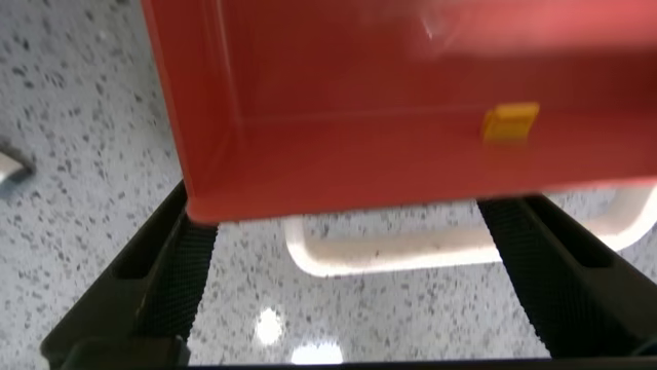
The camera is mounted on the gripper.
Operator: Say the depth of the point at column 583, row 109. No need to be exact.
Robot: Roughly 0.14 metres.
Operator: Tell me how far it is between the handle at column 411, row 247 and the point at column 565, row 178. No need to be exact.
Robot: Estimated: 0.06 metres.
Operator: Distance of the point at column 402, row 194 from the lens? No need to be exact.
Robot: It's about 0.08 metres away.
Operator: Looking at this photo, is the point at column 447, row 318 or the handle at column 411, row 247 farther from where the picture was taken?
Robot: The point at column 447, row 318 is deeper.
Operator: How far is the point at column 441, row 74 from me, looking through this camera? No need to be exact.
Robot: Close to 0.13 metres.
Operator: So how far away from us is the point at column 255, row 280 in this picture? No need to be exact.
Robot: 0.17 metres from the camera.
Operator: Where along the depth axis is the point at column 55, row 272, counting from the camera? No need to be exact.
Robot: 0.16 metres from the camera.
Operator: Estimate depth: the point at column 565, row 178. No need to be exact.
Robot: About 0.08 metres.
